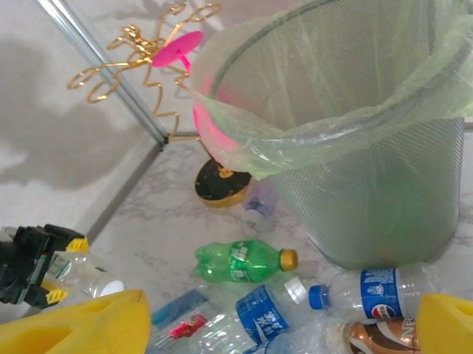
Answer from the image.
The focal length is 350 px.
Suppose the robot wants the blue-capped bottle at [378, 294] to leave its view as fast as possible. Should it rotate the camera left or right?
left

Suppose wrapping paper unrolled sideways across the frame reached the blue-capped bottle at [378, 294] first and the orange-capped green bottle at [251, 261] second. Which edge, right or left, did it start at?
right

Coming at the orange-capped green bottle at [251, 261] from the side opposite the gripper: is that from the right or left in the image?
left

